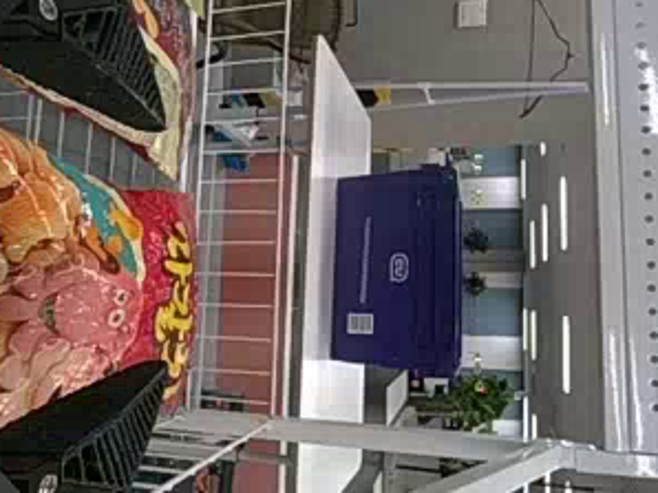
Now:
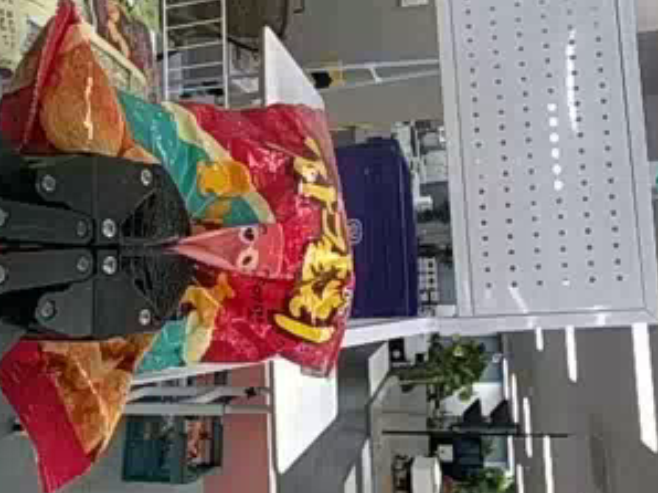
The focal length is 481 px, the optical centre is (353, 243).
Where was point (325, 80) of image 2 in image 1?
[371, 99]
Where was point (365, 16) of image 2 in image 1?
[419, 35]
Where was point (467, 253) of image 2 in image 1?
[624, 352]
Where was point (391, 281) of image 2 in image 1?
[438, 331]
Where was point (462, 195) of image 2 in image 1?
[621, 269]
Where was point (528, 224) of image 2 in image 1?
out of view
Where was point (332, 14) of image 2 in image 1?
[384, 31]
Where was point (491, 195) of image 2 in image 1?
out of view
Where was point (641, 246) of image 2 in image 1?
out of view
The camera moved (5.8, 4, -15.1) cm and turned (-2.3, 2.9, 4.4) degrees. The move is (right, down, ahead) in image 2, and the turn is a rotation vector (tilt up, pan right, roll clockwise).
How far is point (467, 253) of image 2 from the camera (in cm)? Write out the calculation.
Same point in image 1: (624, 352)
Lens distortion: small
Corrected for the turn = (624, 352) rotated by (2.3, -2.9, -4.4) degrees = (597, 310)
Shift in x = 597 - 467 = 130 px
Pixels from centre = 597 - 353 = 244 px
Depth = (focal length * move right - pixels from centre * move ahead) / shift = (481 * 5.8 - 244 * (-15.1)) / 130 = (2789.8 - (-3684.4)) / 130 = 6474.2 / 130 = 49.8 cm
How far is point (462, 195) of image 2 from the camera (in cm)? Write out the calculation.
Same point in image 1: (621, 269)
Lens distortion: small
Corrected for the turn = (621, 269) rotated by (2.3, -2.9, -4.4) degrees = (590, 230)
Shift in x = 590 - 462 = 128 px
Pixels from centre = 590 - 353 = 237 px
Depth = (focal length * move right - pixels from centre * move ahead) / shift = (481 * 5.8 - 237 * (-15.1)) / 128 = (2789.8 - (-3578.7)) / 128 = 6368.5 / 128 = 49.8 cm
